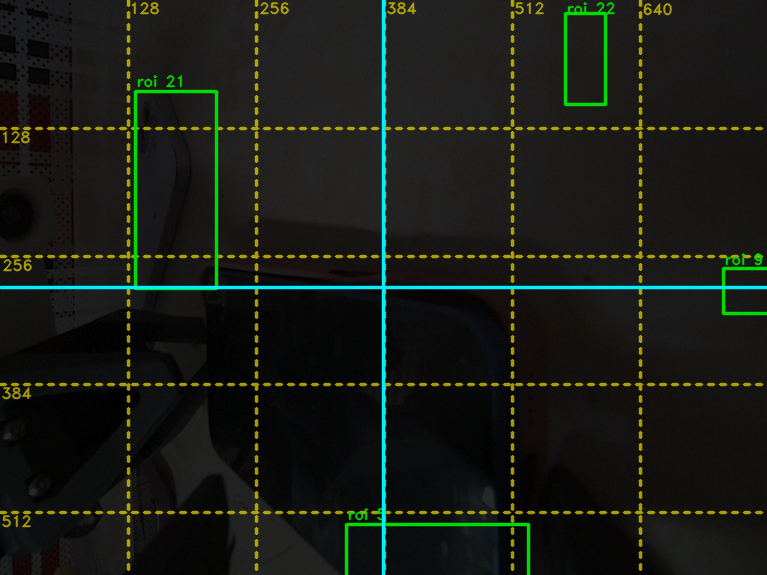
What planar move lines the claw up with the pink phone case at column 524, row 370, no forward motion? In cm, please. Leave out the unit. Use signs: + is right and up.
[2.9, 2.5]
